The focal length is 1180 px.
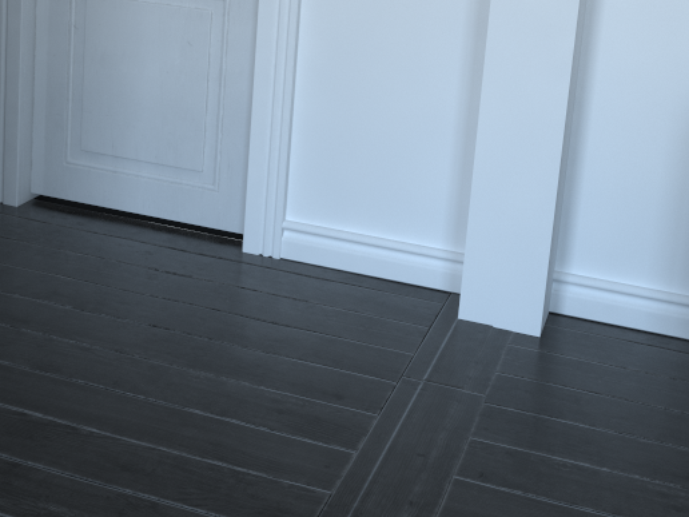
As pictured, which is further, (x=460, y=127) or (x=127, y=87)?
(x=127, y=87)

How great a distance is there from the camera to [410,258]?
350 cm

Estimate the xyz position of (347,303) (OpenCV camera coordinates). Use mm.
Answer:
(8, 122, 3350)

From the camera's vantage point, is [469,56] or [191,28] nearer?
[469,56]

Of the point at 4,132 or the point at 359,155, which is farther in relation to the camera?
the point at 4,132

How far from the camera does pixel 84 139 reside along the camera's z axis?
3.78 metres

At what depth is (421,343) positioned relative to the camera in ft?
10.4

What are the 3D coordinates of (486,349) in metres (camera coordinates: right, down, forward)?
(0.37, 0.23, 3.15)

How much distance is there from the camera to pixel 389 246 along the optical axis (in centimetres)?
349

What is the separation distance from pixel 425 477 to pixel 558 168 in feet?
3.09

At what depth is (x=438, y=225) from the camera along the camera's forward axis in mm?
3453

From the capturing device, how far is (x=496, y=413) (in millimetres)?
2845

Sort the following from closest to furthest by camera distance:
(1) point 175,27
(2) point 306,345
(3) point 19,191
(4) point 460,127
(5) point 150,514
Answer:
(5) point 150,514
(2) point 306,345
(4) point 460,127
(1) point 175,27
(3) point 19,191

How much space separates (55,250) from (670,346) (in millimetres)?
1767

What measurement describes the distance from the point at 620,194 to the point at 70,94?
1.74 metres

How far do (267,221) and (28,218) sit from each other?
794 millimetres

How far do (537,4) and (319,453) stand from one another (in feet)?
4.04

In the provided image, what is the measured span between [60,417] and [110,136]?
1325 millimetres

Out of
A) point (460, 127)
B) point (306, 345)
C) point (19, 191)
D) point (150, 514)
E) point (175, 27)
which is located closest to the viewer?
point (150, 514)

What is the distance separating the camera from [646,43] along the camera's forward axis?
3.11 meters

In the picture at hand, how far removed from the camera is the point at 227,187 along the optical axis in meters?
3.68

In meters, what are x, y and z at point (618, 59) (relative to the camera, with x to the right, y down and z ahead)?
(0.74, -0.53, 3.14)

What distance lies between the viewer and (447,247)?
136 inches
